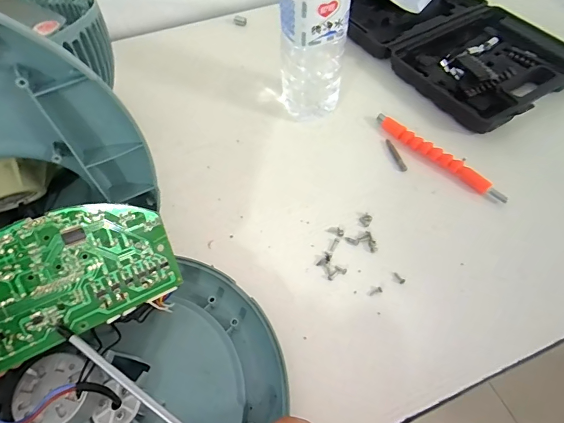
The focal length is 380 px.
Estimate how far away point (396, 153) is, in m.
0.429
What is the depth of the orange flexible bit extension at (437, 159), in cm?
42.5
